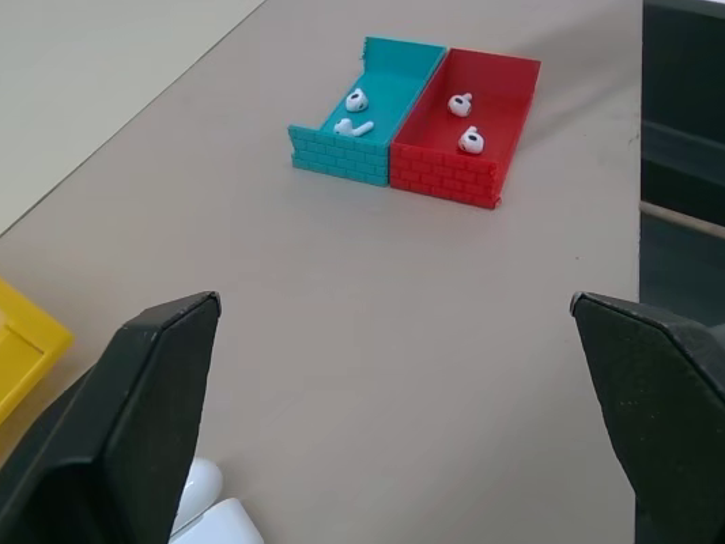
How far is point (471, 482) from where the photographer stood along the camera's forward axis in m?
0.218

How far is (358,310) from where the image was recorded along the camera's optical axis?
0.280 metres

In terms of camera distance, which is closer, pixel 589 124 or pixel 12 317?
pixel 12 317

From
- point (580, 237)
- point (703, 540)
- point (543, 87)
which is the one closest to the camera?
point (703, 540)

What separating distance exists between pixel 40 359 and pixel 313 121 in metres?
0.252

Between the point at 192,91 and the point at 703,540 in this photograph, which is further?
the point at 192,91

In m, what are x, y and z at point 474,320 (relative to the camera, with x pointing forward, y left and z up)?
(0.275, -0.057, -0.025)

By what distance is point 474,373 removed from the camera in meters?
0.253

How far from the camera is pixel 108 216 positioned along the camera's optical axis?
33.4 centimetres

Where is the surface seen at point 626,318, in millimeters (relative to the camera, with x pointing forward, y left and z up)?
(88, -43, -8)

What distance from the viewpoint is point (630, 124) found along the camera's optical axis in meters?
0.395

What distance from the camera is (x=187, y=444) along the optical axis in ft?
0.273

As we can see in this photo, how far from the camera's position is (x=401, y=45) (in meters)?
0.425

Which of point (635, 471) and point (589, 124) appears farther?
point (589, 124)

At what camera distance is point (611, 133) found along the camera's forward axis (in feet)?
1.268

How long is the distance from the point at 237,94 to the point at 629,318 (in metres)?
0.407

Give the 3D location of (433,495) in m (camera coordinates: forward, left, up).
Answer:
(0.214, -0.028, -0.091)

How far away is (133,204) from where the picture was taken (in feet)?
1.122

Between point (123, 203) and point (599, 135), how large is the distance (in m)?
0.331

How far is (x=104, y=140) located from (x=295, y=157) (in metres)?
0.151

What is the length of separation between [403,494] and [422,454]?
19 millimetres

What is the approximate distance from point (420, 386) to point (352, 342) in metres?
0.041

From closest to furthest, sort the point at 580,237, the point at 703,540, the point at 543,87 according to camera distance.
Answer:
the point at 703,540 → the point at 580,237 → the point at 543,87
